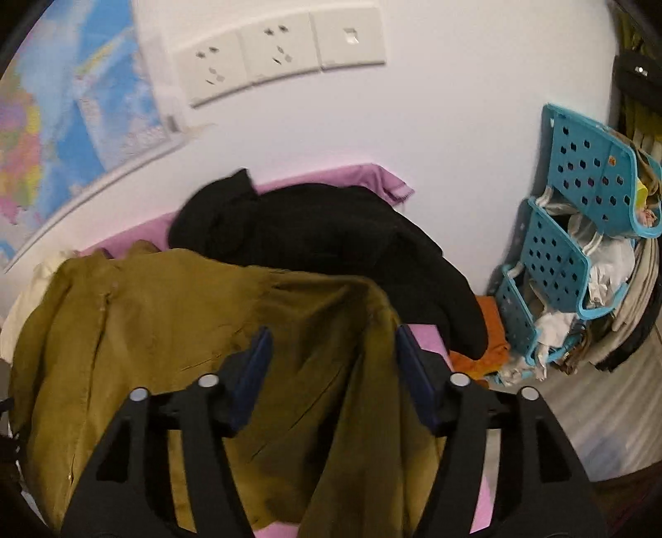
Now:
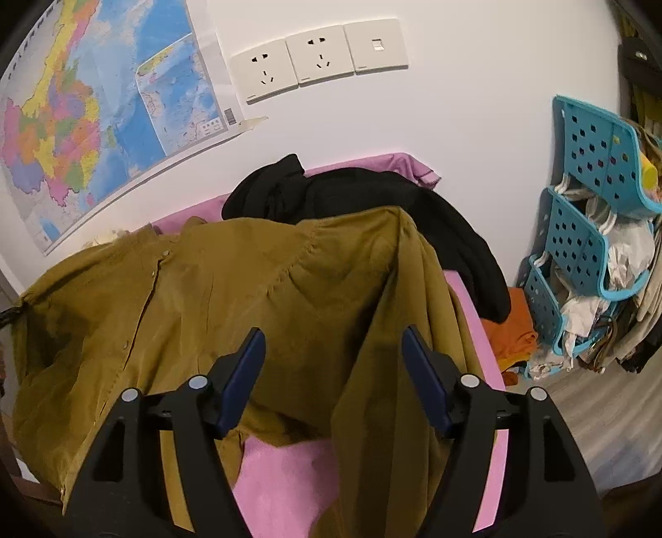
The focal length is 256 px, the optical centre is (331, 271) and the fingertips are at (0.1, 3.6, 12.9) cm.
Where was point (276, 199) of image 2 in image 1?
[220, 232]
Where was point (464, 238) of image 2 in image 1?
[439, 279]
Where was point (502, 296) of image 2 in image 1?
[478, 333]
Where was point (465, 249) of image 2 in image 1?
[440, 291]
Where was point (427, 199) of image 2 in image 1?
[398, 238]
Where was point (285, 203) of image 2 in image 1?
[233, 234]
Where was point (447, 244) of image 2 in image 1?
[419, 288]
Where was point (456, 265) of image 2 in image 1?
[430, 315]
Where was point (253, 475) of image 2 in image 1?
out of view
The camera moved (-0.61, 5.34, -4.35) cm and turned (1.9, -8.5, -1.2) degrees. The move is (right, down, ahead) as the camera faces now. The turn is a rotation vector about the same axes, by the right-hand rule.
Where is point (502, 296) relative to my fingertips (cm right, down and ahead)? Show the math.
Match in image 1: (478, 333)
Lens distortion: too large to triangulate
Depth by eye ≈ 25.6 cm
Right of the camera ≈ 20.5 cm
Down from the camera ≈ 3.0 cm
From the fingertips = (right, down, depth) - fingertips = (20.5, 3.0, 25.6) - (0.1, 3.6, 12.9) = (20.4, -0.6, 12.7) cm
Between the fingers? no
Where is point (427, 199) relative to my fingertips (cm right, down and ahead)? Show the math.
Match in image 1: (398, 238)
Lens distortion: too large to triangulate
Depth by eye ≈ 24.3 cm
Right of the camera ≈ 9.9 cm
Down from the camera ≈ -7.5 cm
From the fingertips = (right, down, depth) - fingertips = (9.9, -7.5, 24.3) - (0.1, 3.6, 12.9) = (9.8, -11.1, 11.4) cm
Between the fingers? no
